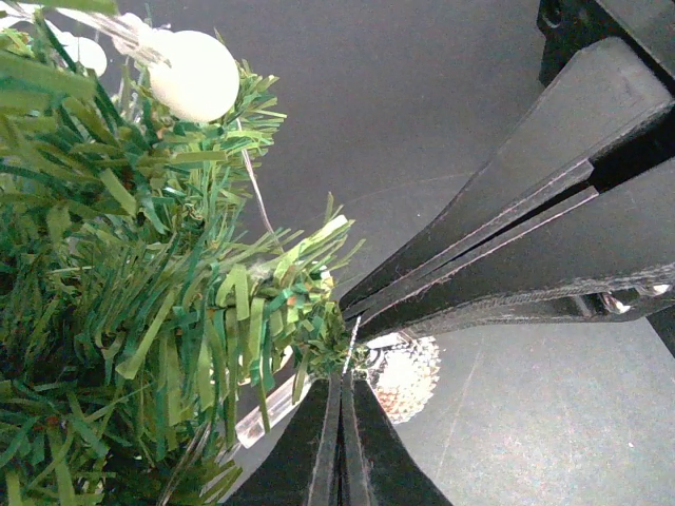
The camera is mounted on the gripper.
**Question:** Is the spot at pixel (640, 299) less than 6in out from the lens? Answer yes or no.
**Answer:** yes

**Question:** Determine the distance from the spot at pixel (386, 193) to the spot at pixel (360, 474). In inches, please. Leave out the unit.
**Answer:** 12.6

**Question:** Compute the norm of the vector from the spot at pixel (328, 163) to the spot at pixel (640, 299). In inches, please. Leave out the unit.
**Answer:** 11.8

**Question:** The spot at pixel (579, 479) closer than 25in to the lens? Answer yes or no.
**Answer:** yes

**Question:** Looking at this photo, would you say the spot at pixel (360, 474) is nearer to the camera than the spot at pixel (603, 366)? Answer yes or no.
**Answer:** yes

